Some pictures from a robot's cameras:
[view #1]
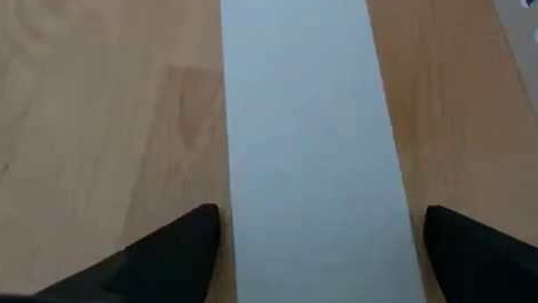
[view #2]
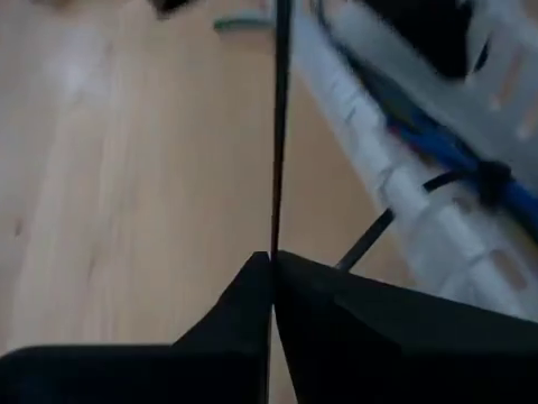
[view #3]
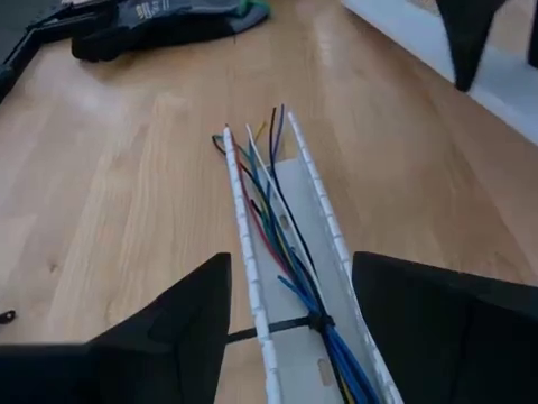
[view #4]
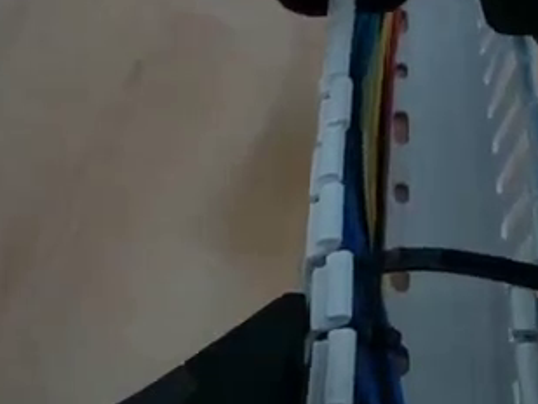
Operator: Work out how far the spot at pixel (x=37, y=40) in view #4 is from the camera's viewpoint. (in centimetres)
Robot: 20.1 cm, roughly.
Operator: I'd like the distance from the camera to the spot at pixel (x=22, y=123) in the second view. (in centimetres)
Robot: Close to 21.2 cm.
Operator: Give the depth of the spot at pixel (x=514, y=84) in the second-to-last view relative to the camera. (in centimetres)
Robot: Looks like 23.3 cm.
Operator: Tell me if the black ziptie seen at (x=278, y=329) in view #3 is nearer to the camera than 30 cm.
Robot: Yes
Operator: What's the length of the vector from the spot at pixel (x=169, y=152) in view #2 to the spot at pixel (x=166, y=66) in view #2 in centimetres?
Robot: About 6.1 cm.
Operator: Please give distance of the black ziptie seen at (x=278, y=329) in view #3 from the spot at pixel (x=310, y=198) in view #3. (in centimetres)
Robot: roughly 9.9 cm
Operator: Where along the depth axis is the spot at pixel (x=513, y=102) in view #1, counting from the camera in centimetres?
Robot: Roughly 12.1 cm from the viewpoint.
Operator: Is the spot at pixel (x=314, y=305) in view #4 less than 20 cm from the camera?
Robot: Yes
